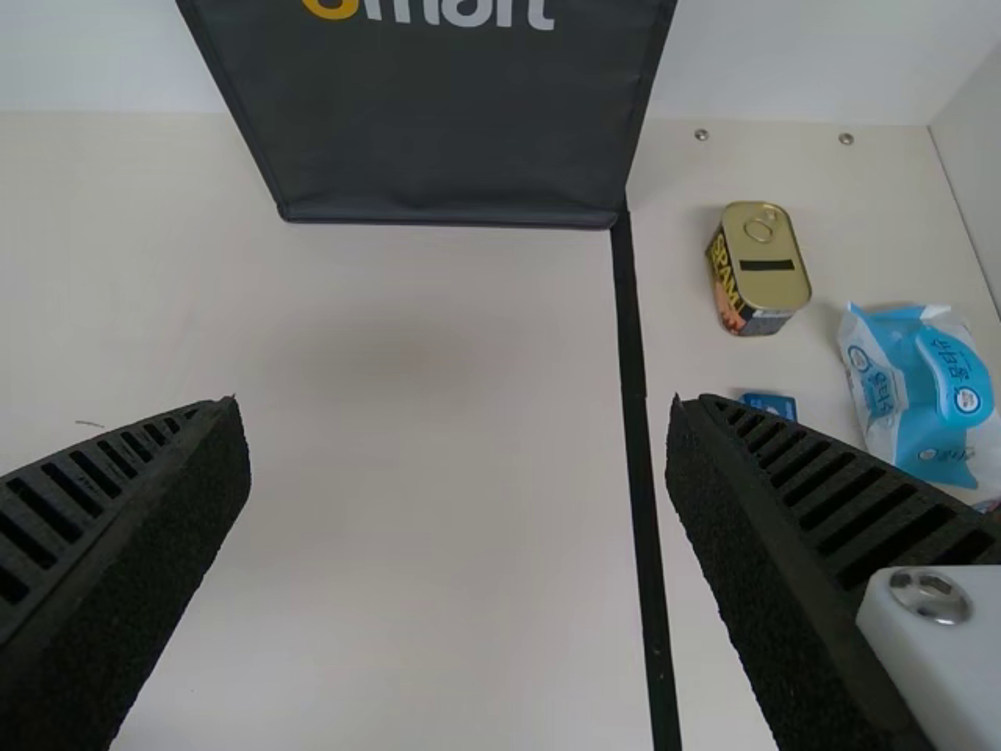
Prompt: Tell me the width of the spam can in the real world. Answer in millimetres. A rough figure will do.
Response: 66

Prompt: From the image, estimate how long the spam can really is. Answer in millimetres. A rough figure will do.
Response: 110

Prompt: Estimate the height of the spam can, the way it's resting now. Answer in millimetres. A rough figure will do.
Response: 44

